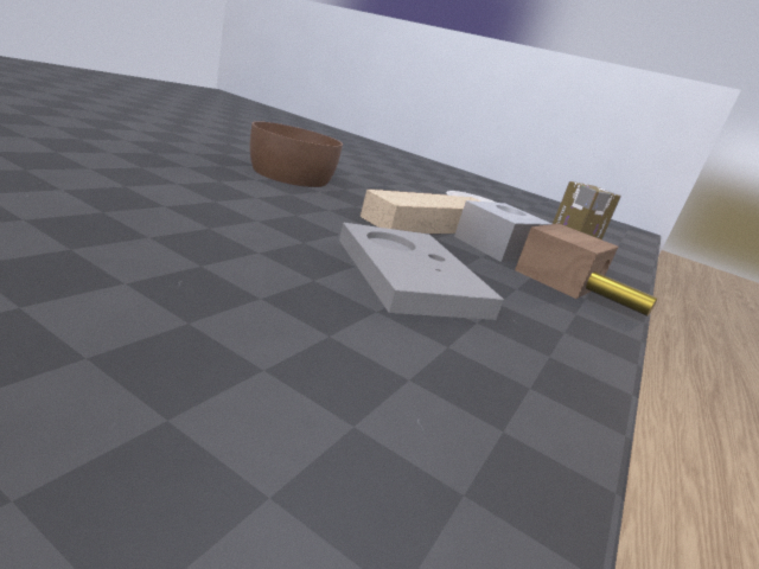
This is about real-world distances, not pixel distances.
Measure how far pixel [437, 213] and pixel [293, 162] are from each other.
16.9 centimetres
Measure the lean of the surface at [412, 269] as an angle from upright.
90 degrees
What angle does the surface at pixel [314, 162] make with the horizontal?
85 degrees
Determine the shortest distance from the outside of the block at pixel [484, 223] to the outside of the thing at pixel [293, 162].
16.3 centimetres
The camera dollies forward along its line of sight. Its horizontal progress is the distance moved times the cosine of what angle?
22 degrees
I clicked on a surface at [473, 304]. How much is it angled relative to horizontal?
90 degrees
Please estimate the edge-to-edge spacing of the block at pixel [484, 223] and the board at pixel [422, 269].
7.8 centimetres
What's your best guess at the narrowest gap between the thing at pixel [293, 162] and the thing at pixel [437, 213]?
9.0 centimetres
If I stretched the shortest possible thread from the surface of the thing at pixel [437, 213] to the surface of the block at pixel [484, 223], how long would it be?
0.7 centimetres
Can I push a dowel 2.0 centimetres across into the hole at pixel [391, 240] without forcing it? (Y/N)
Y
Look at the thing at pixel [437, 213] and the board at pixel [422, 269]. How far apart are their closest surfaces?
3.6 centimetres
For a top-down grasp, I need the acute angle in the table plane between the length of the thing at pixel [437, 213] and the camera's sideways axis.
39 degrees
